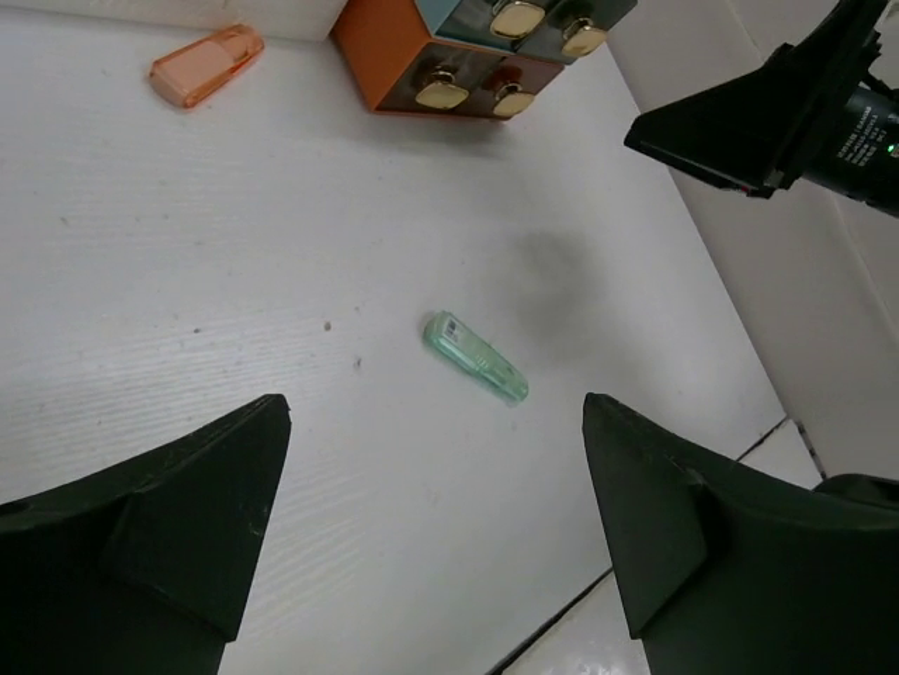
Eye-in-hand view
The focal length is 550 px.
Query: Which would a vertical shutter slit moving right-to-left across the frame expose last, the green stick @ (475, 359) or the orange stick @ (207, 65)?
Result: The orange stick
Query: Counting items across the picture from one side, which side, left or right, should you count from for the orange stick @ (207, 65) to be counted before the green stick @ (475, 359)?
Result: Left
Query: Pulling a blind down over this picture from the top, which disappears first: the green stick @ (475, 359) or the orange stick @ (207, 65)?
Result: The orange stick
